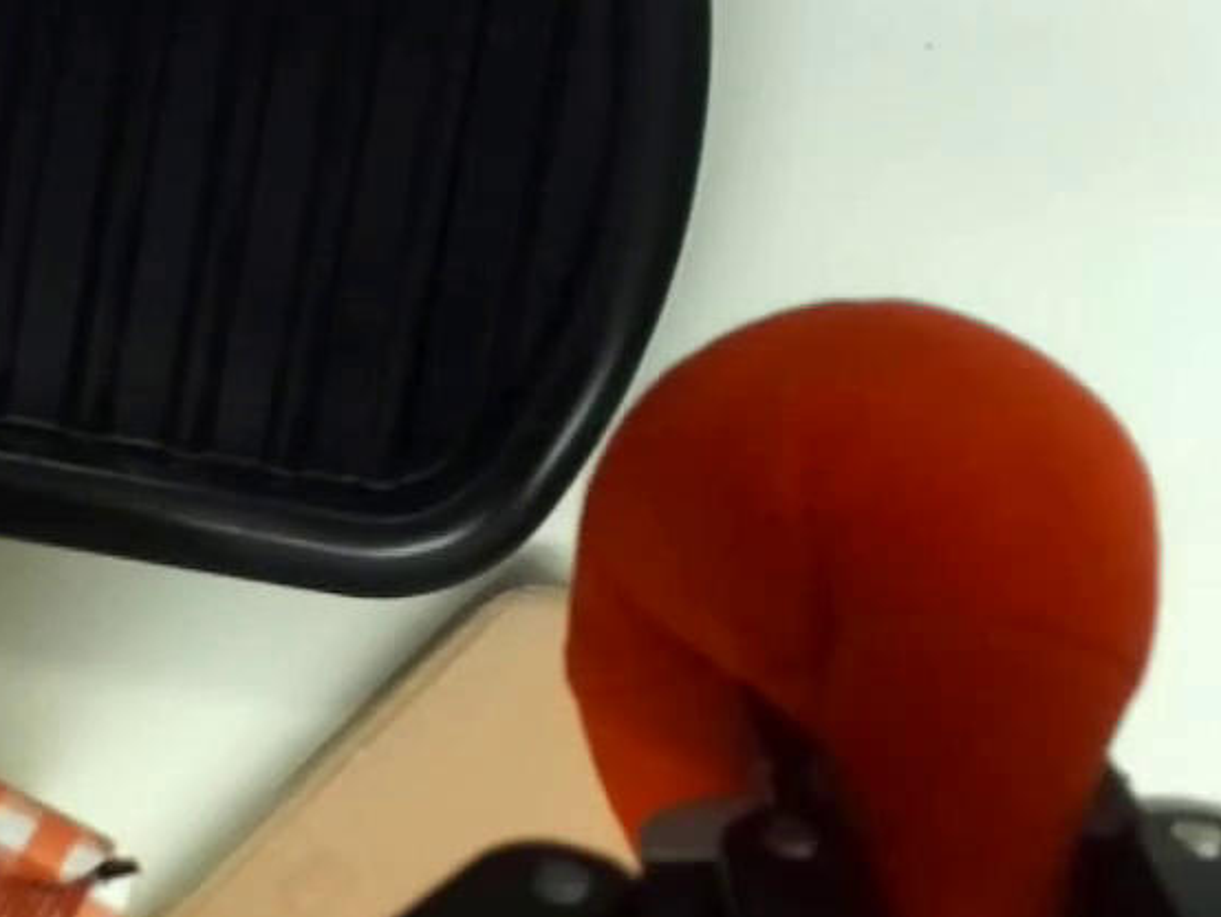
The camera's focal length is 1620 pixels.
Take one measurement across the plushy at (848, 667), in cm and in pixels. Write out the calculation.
True size ≈ 5.3 cm
Endpoints: (568, 595), (1113, 735)
Size in pixels = √((1113 - 568)² + (735 - 595)²) = 563 px
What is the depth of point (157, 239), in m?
0.28
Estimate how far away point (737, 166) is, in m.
0.29
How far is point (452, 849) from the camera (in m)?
0.29
